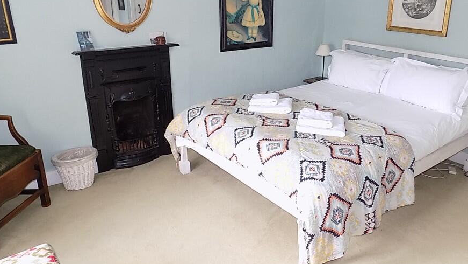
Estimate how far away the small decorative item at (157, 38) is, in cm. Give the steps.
Endpoints: (150, 38), (166, 38)
True size ≈ 13.4 cm
Size in pixels = 166 − 150 = 16 px
Focal length ≈ 370 px
Distance from the camera = focal length × true size ÷ size in pixels = 370 × 13.4 ÷ 16 = 309.9 cm
